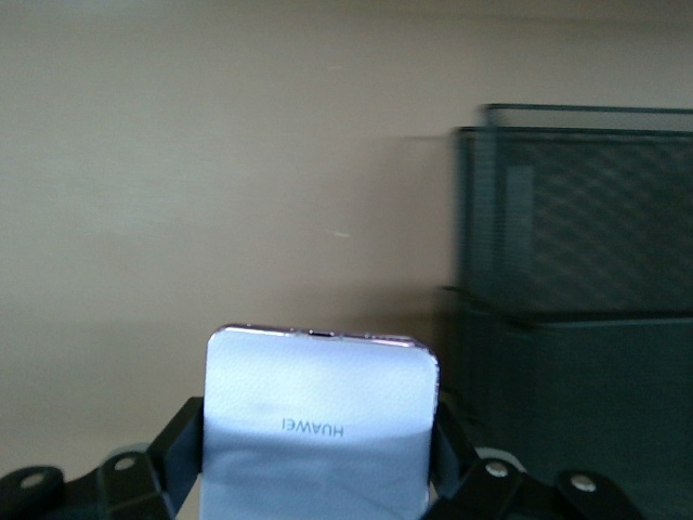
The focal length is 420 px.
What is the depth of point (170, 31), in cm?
33.4
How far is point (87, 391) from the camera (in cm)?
34.3
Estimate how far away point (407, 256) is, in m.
0.356
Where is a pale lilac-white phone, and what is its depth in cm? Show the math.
Location: (318, 417)
Edge pixels: (203, 421), (431, 429)
Apparent size = √((431 − 203)² + (429 − 421)²) = 228 px
Physical size ≈ 7.4 cm
Depth = focal length × physical size / apparent size = 420 × 7.4 / 228 = 13.6 cm
